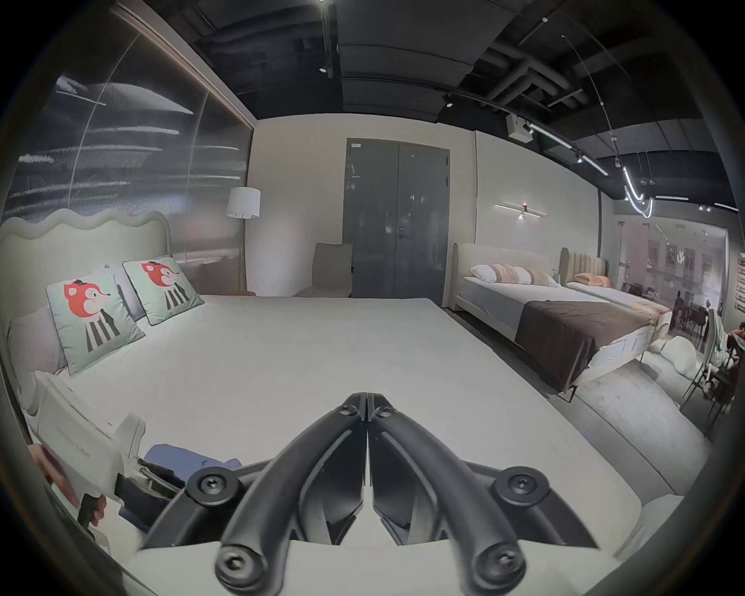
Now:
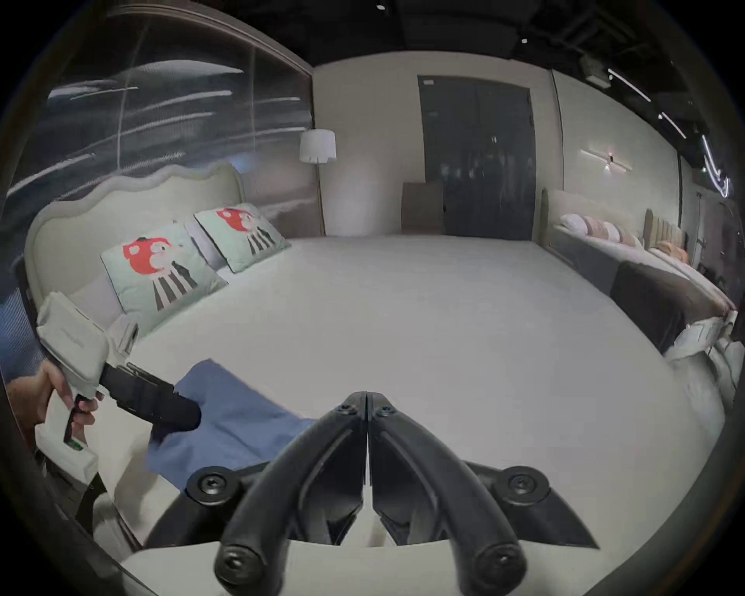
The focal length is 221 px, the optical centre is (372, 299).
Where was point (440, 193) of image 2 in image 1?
[349, 253]
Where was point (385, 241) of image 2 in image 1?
[286, 302]
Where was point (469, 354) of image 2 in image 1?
[306, 407]
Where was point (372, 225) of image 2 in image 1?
[290, 281]
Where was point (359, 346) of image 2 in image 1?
[227, 397]
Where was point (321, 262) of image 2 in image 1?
[222, 323]
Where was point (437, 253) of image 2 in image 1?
[325, 316]
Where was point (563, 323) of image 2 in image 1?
[415, 377]
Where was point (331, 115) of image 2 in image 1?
[264, 169]
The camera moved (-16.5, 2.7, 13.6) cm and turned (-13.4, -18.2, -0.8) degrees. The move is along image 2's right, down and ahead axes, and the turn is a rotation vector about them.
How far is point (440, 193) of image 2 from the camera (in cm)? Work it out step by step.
Same point in image 1: (349, 253)
Lens distortion: too large to triangulate
Depth ≈ 168.3 cm
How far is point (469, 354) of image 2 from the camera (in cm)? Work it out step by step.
Same point in image 1: (306, 407)
Lens distortion: too large to triangulate
Depth ≈ 35.5 cm
